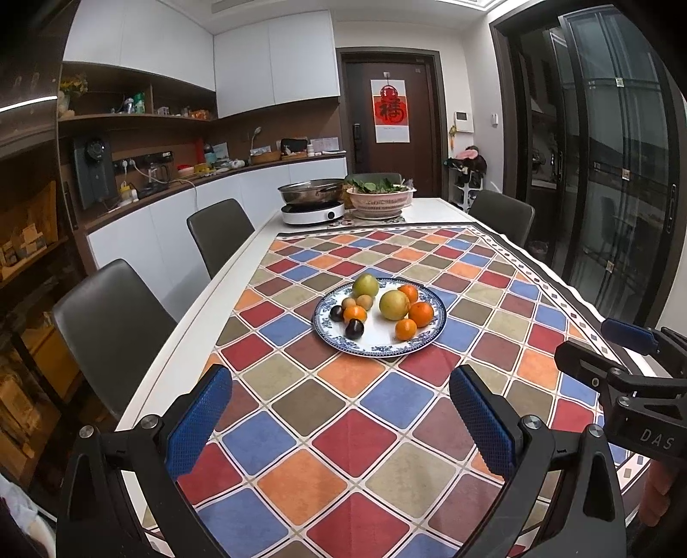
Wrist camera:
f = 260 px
**Question:** Estimate the depth separation of the surface at (206,274) relative to the white cooker at (313,212).
**Answer:** About 49.8 cm.

**Question:** If I'm looking through this camera, how far away is the blue-and-white patterned plate at (434,332)?
**Answer:** About 37.5 cm.

**Question:** How far apart, point to point, are the blue-and-white patterned plate at (434,332) and the white cooker at (313,212)?
**Answer:** About 68.9 cm.

**Question:** Is it the case that the surface at (351,216) is closer to the camera than the surface at (133,375)? Yes or no?
**Answer:** No.

**Question:** please estimate depth for the surface at (276,363)
**Answer:** About 36.8 cm.

**Question:** How far is the surface at (216,257) from me, looking through this camera?
**Answer:** About 91.9 cm.

**Question:** Given the surface at (287,138) and the surface at (276,381), return the one farther from the camera.
**Answer:** The surface at (287,138).

